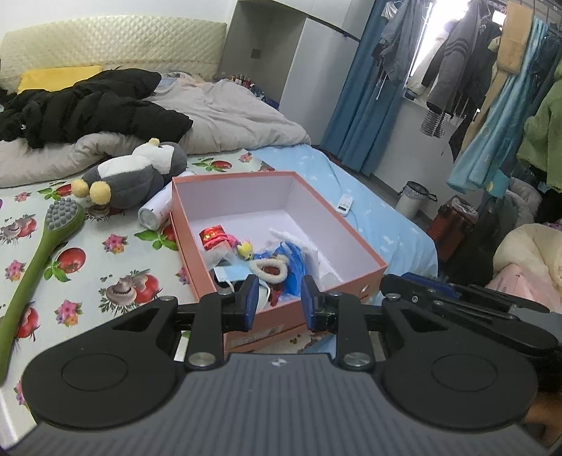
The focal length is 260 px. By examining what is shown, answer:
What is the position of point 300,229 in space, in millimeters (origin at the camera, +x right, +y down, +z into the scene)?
(50, 24, 663)

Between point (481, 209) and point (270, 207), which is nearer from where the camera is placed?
point (270, 207)

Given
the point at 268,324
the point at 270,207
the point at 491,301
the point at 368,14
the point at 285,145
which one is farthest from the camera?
the point at 368,14

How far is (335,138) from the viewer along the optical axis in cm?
265.8

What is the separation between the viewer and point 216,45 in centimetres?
175.9

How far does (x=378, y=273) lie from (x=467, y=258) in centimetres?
137.0

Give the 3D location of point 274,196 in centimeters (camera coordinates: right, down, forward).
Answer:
(-1.7, -6.1, 66.9)

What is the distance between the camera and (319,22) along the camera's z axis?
167.6 cm

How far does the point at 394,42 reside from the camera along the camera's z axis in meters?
1.173

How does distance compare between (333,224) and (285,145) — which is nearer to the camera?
(333,224)

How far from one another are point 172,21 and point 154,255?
6.182ft

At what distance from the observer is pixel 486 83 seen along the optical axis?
880 millimetres

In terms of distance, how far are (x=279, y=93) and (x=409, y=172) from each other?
1386mm

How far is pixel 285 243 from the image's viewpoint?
52.0cm

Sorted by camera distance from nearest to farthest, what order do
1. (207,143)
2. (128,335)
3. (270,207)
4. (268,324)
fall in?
1. (128,335)
2. (268,324)
3. (270,207)
4. (207,143)

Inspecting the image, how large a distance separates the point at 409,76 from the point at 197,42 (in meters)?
1.614

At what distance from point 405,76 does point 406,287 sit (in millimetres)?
1622

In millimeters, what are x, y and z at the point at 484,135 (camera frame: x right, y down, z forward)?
(1002, -418, 951)

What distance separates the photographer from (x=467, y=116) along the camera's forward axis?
1102mm

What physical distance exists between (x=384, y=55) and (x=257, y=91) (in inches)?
45.65

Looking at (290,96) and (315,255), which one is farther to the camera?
(290,96)

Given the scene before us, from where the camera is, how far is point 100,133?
0.608 m

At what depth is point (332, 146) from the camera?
272.0 cm
